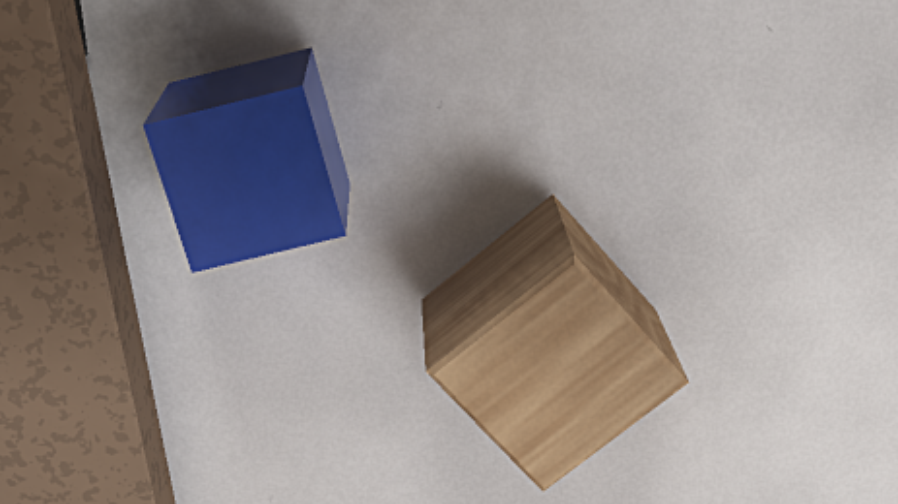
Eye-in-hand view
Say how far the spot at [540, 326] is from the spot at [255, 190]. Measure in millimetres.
Roughly 50 millimetres.
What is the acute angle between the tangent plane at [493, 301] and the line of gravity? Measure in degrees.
Roughly 0°.
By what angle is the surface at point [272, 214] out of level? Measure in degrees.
Roughly 0°.
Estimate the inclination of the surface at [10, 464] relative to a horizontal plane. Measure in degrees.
Roughly 12°.
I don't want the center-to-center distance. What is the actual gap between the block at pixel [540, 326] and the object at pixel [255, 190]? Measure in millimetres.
Roughly 25 millimetres.
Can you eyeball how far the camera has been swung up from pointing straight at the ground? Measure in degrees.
Roughly 22°.
